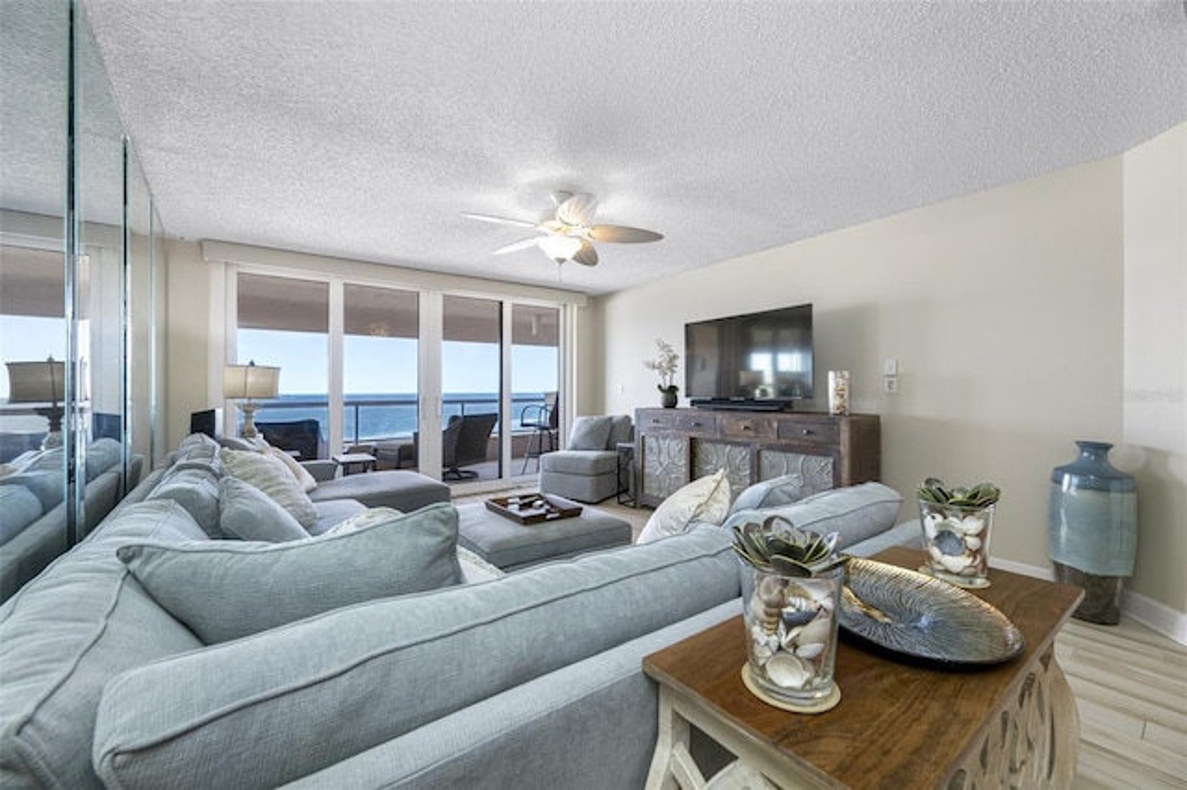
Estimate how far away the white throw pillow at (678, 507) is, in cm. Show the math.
Opposite edges: (635, 539), (731, 499)
Actual size ≈ 32.3 cm
Size in pixels = √((731 − 635)² + (539 − 499)²) = 104 px
Focal length ≈ 480 px
Distance = focal length × actual size / size in pixels = 480 × 32.3 / 104 = 149.1 cm
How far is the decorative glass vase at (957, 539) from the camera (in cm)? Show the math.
Opposite edges: (957, 506), (957, 586)
Actual size ≈ 18.8 cm
Size in pixels = 586 − 506 = 80 px
Distance = focal length × actual size / size in pixels = 480 × 18.8 / 80 = 112.8 cm
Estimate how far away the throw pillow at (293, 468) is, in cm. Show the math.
Opposite edges: (270, 446), (315, 489)
Actual size ≈ 39.1 cm
Size in pixels = √((315 − 270)² + (489 − 446)²) = 62 px
Distance = focal length × actual size / size in pixels = 480 × 39.1 / 62 = 302.7 cm
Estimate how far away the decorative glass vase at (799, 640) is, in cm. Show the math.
Opposite edges: (793, 576), (793, 712)
Actual size ≈ 20.3 cm
Size in pixels = 712 − 576 = 136 px
Distance = focal length × actual size / size in pixels = 480 × 20.3 / 136 = 71.6 cm
